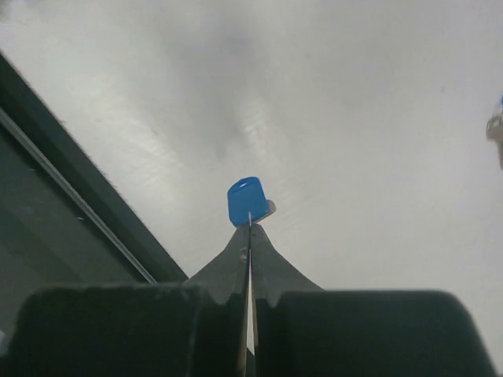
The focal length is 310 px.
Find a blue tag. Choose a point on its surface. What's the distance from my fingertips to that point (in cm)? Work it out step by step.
Where the fingertips would meet: pixel (249, 228), depth ≈ 14.9 cm
Blue tag: pixel (247, 199), depth ≈ 16.6 cm
Ahead = object depth − fingertip depth = 16.6 − 14.9 = 1.7 cm
Right of the fingertips ≈ -0.1 cm
Down from the fingertips ≈ -1.4 cm
Straight-line distance = √(ahead² + right² + down²) = √(1.7² + (-0.1)² + (-1.4)²) = 2.2 cm
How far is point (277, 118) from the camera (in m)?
0.229
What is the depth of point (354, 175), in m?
0.258
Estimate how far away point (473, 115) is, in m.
0.248
